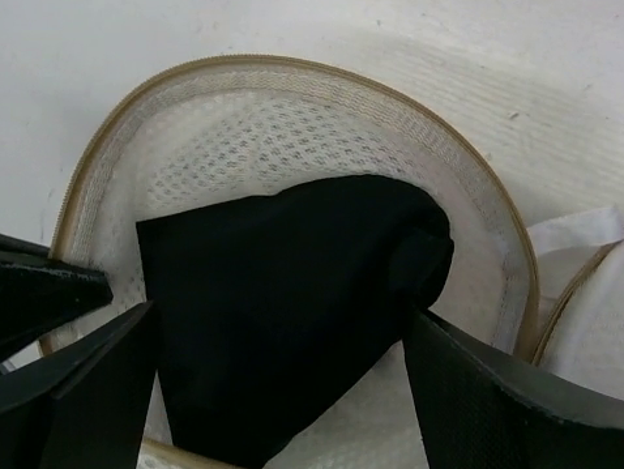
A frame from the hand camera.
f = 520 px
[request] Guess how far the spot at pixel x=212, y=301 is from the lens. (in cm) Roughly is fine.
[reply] 18 cm
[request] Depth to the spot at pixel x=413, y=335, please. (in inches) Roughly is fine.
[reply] 6 in
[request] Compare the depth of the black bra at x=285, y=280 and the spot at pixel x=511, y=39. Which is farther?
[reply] the spot at pixel x=511, y=39
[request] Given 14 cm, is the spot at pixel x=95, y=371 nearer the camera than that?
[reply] yes
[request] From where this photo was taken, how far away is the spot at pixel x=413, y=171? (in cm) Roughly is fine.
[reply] 16 cm
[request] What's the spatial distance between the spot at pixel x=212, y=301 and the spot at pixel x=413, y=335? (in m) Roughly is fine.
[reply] 0.07 m
